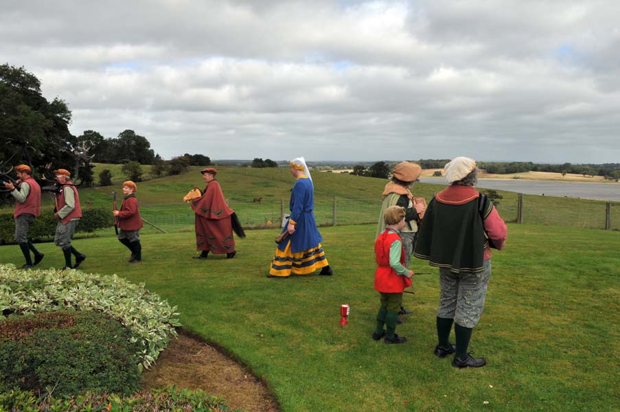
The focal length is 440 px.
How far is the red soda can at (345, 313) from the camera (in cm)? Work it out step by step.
Endpoints: (345, 304), (344, 326)
Actual size: about 30.4 cm
Apparent size = sqrt((345 - 344)^2 + (326 - 304)^2) = 22 px
Distance = focal length * actual size / apparent size = 440 * 30.4 / 22 = 608.0 cm
